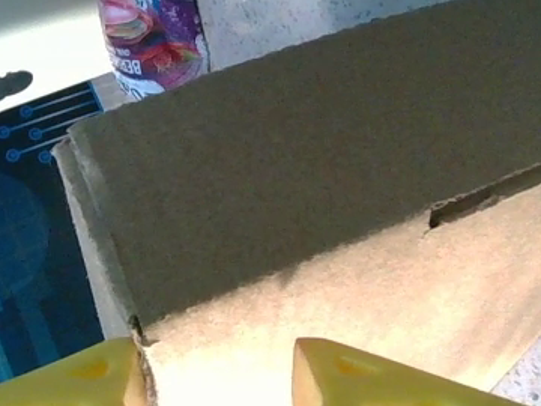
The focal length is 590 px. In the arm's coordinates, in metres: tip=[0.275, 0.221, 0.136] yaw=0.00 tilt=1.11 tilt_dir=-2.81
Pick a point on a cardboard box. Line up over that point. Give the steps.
Cardboard box: at (401, 188)
Where the gripper would land: (279, 341)
Gap right in the image: about -0.005 m (measured in the arm's xy plane; from this camera angle, the point appears right of the landing spot)
Gap up in the image: about 0.020 m
Image right, in the arm's axes = (cos(yaw), sin(yaw)) = (cos(0.00), sin(0.00)) = (1.000, 0.000)
Image up, in the arm's axes = (-sin(yaw), cos(yaw)) = (0.000, 1.000)
Move = gap right * image right + gap up * image up = -0.005 * (1.000, 0.000) + 0.020 * (0.000, 1.000) = (-0.005, 0.020) m
New position = tip + move = (0.275, 0.221) + (-0.005, 0.020) = (0.270, 0.241) m
Length of the move = sqrt((-0.005)^2 + 0.020^2) = 0.021 m
Lined up to begin with (within 0.02 m)? 0.021 >= 0.02, so no
